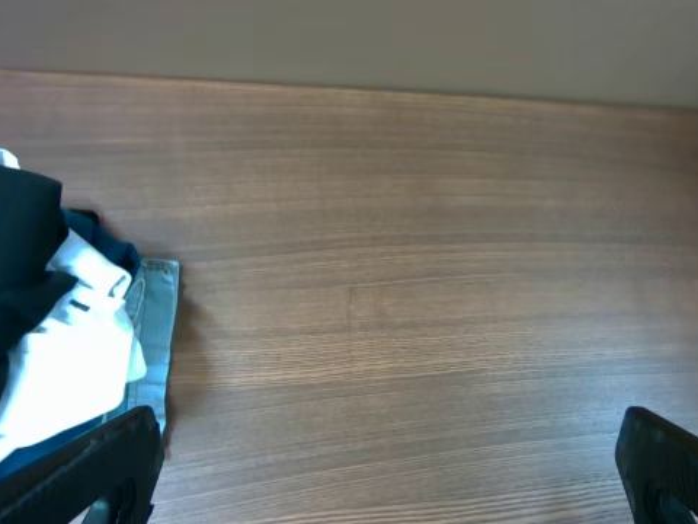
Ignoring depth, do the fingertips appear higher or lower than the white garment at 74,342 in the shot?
lower
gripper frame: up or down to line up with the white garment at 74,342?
down
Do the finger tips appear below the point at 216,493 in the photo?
no
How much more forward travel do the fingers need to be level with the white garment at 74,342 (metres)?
0.208
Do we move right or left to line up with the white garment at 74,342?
left
